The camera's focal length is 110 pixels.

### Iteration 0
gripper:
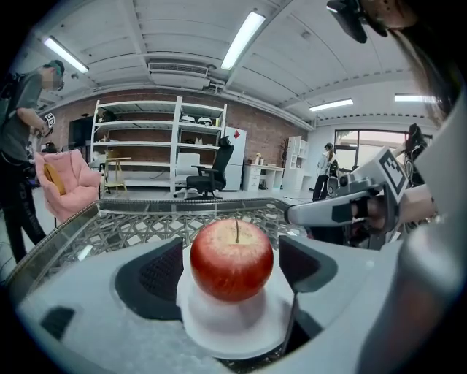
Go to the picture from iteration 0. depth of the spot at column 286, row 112 2.97 m

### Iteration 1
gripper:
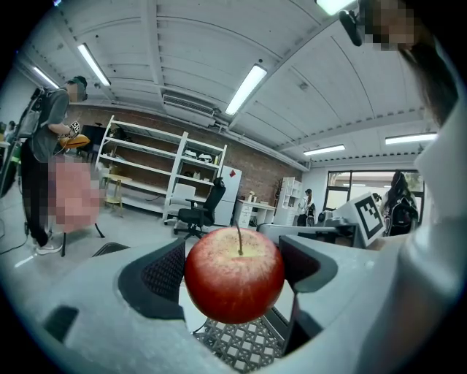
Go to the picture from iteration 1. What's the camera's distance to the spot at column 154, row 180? 2.58 m
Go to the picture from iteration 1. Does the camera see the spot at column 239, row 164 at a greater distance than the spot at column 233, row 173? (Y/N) Y
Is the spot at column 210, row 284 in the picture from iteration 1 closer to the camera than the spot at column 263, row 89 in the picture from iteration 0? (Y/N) Y
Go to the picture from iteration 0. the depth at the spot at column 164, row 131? 2.35 m
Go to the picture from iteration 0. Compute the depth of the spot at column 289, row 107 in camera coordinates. 2.84 m
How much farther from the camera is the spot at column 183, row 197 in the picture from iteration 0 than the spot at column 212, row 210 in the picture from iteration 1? 0.29 m
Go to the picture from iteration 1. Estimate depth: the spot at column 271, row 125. 2.73 m
